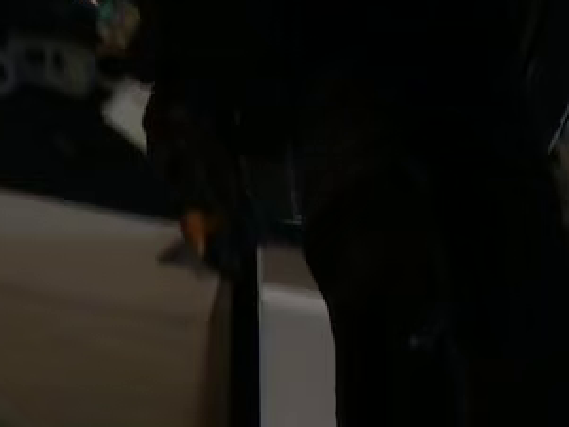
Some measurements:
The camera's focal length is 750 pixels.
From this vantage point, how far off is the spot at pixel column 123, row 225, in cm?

75.2cm

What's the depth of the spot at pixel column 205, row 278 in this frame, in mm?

793mm

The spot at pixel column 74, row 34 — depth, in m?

0.618m

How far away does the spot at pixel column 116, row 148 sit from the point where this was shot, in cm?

69.3cm

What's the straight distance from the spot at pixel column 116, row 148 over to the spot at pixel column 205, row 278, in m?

0.177m

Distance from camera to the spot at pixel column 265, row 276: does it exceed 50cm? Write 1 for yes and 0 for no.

1

